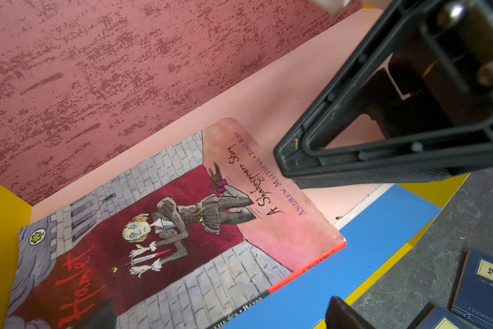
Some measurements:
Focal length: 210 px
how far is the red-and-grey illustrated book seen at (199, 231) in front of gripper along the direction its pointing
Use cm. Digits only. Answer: 5.7
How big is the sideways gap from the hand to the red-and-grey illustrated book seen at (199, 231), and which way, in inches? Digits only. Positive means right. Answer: -0.5
